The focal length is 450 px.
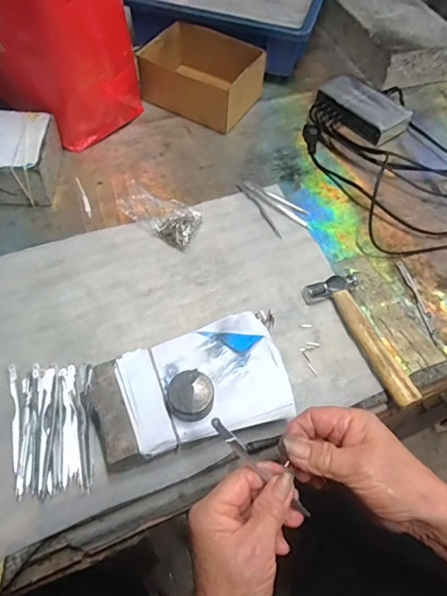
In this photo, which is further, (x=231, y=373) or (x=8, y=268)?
(x=8, y=268)

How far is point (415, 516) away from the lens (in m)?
0.291

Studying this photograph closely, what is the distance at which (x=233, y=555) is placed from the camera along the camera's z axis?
0.280 m

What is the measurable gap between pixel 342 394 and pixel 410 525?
0.150 meters

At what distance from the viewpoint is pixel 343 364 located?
1.508 feet

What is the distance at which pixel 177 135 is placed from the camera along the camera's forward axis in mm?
633

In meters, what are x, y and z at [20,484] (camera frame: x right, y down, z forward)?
(-0.169, 0.156, 0.377)

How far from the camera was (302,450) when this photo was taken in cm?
32.0

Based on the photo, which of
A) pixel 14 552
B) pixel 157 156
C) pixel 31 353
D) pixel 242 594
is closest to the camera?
pixel 242 594

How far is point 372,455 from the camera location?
30.3 centimetres

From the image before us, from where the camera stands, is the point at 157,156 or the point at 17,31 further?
the point at 157,156

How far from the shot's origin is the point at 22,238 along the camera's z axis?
52.1cm

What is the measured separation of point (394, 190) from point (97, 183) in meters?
0.384

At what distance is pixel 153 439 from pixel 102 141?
429mm

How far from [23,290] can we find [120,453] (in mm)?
220

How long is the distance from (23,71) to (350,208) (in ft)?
1.386

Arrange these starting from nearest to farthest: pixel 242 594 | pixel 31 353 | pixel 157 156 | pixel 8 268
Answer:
pixel 242 594 < pixel 31 353 < pixel 8 268 < pixel 157 156

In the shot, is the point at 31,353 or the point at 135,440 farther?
the point at 31,353

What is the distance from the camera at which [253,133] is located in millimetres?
639

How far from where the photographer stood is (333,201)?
57.8 cm

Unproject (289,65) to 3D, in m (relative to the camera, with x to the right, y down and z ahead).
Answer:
(0.100, -0.353, 0.686)

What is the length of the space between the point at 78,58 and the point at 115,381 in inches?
14.90

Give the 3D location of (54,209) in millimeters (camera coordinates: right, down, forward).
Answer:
(-205, -107, 549)
